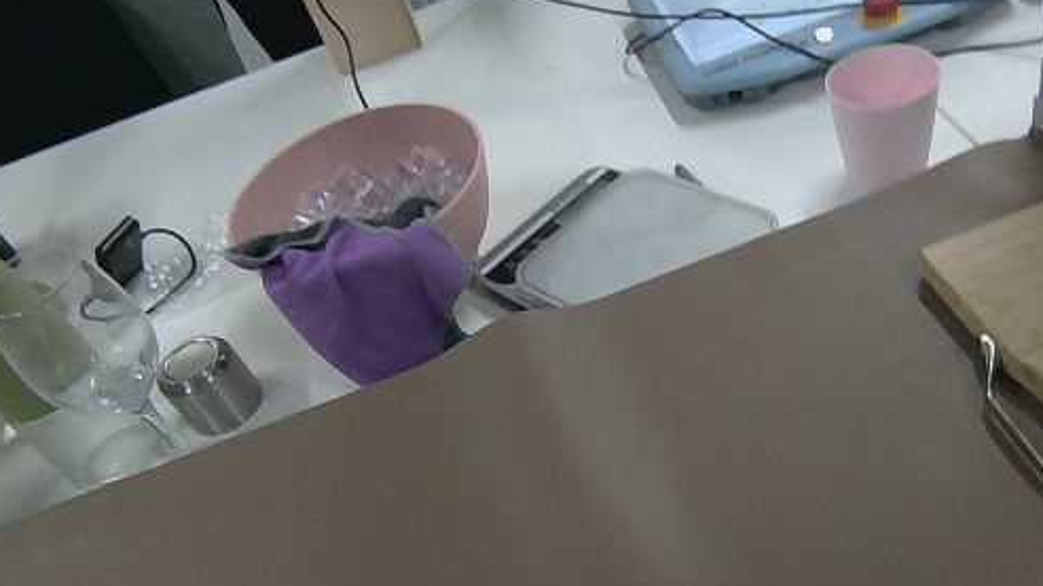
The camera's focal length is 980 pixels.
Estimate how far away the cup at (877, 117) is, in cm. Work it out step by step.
True span ≈ 6.6 cm
Opposite edges: (835, 128), (936, 103)
Span in the image = √((936 - 835)² + (128 - 103)²) = 104 px
Depth = focal length · true span / span in the image = 980 · 6.6 / 104 = 62.2 cm
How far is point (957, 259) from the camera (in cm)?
48.3
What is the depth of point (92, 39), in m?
1.135
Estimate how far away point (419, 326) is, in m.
0.670
